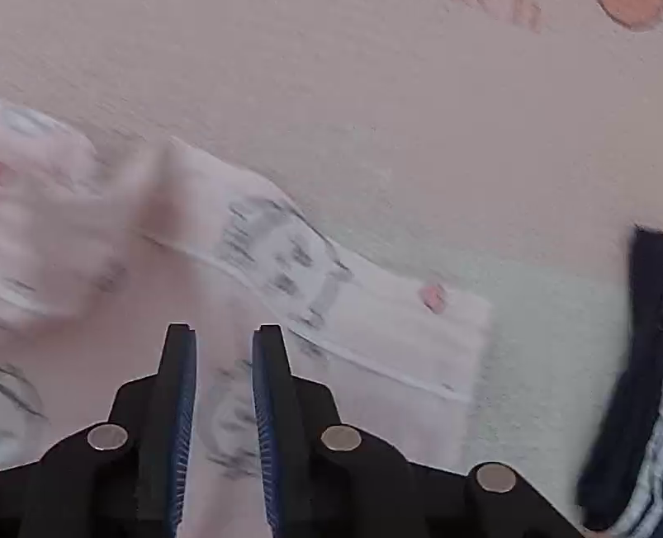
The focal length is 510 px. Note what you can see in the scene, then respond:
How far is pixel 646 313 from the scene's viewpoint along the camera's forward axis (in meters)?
0.21

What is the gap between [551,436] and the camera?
7.88 inches

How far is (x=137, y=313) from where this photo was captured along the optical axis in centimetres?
18.2

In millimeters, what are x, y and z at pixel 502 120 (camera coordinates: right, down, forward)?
(90, -72, 242)

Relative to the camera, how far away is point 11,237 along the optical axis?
0.17 meters

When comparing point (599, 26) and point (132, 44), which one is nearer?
point (132, 44)

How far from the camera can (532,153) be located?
0.24 metres

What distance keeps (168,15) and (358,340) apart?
6.74 inches

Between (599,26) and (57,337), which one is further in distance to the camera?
(599,26)

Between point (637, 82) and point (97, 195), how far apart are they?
31.0 centimetres

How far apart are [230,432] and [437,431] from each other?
0.290ft

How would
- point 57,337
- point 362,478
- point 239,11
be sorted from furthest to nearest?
point 239,11 → point 57,337 → point 362,478

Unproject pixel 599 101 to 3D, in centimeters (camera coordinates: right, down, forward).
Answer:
(16.1, -9.0, 25.6)

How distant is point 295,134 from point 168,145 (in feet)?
0.18

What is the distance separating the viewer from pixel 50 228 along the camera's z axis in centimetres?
17.3

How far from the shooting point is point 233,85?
0.702ft

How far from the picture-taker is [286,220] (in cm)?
20.6

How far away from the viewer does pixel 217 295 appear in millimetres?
191

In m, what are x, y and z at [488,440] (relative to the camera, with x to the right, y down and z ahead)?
(0.071, 0.074, 0.207)

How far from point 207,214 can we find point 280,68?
8.0 centimetres

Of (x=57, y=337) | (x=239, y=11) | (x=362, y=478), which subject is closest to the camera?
(x=362, y=478)

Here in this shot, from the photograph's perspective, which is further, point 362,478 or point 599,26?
point 599,26

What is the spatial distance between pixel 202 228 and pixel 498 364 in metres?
0.14
